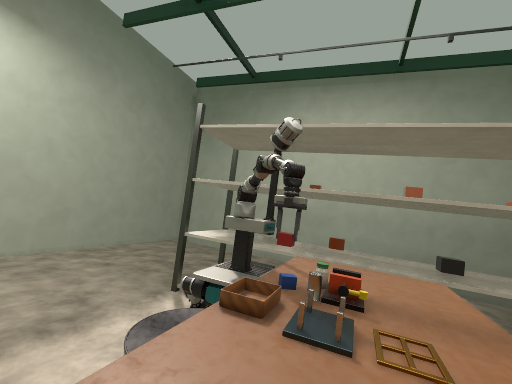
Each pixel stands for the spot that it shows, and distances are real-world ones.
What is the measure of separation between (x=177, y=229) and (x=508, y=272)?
6668 millimetres

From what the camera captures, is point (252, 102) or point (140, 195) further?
point (252, 102)

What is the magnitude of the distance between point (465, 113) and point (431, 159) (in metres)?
0.980

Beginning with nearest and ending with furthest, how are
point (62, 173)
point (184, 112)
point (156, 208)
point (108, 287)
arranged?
point (108, 287)
point (62, 173)
point (156, 208)
point (184, 112)

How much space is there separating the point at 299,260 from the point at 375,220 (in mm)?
3915

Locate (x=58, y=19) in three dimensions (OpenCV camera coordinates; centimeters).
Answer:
(-290.9, -254.0, 376.5)

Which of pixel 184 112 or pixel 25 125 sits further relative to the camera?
pixel 184 112

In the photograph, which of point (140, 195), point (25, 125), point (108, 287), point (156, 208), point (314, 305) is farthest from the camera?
point (156, 208)

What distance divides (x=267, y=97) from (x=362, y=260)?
15.290 ft

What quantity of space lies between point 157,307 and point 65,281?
1223mm

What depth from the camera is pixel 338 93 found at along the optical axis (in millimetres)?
5496

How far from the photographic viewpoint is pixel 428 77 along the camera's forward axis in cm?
489.3

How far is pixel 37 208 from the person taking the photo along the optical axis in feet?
12.288

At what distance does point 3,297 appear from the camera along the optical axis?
89.96 inches

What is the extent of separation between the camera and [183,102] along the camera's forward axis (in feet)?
21.172

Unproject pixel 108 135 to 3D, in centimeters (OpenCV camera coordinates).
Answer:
(-269.2, -103.1, 466.6)

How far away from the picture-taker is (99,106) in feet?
14.630

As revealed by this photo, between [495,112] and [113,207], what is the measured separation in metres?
7.119

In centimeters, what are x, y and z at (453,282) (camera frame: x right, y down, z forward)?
(158.9, 72.8, 205.6)

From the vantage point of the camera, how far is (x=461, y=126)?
210.2 cm

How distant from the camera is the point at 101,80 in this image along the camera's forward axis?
444.8cm

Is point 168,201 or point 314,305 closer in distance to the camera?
point 314,305

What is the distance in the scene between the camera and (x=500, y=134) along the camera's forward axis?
215.2cm
